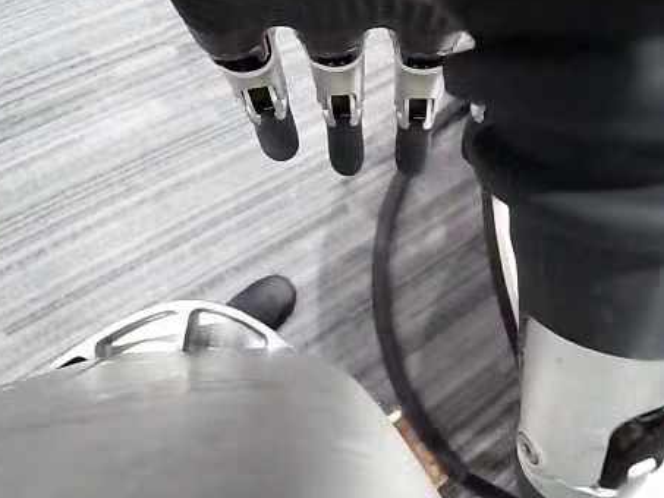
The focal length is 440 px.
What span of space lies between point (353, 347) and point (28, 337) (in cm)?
37.9

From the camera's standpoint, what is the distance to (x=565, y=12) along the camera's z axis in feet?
0.155

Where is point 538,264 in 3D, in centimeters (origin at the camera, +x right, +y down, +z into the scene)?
(3.4, 0.2, 6.8)

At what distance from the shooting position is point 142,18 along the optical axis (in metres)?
0.670

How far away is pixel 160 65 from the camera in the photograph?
65.4cm

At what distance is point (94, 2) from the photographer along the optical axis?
2.196ft

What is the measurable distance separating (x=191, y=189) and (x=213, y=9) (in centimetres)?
54.4

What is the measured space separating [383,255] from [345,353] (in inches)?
5.75

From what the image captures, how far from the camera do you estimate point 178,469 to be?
0.137 meters

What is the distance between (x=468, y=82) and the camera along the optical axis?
66mm

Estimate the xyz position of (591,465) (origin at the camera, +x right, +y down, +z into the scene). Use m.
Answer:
(0.052, 0.043, 0.080)

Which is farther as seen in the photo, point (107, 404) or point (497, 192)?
point (107, 404)

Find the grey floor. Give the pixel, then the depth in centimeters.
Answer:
(43, 117), 62.1 centimeters

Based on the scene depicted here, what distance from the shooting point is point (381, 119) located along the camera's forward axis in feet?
2.204

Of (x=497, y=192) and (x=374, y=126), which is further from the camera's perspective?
(x=374, y=126)

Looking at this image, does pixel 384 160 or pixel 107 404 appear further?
pixel 384 160

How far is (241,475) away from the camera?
13.1cm

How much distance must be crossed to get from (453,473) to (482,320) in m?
0.213
